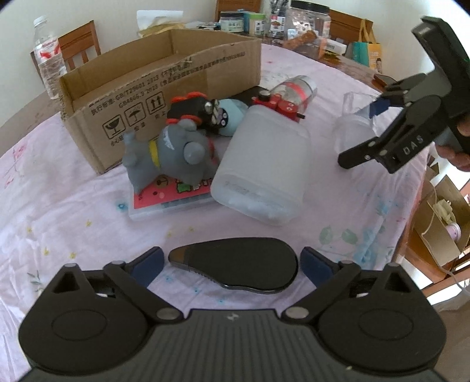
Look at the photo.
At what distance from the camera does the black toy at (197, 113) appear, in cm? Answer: About 17.0cm
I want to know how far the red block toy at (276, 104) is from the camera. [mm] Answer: About 180mm
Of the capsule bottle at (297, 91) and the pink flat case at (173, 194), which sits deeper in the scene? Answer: The capsule bottle
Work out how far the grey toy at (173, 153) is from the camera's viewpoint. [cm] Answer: About 14.8cm
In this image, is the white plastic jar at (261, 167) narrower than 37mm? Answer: No
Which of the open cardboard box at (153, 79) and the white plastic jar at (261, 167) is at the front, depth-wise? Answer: The white plastic jar
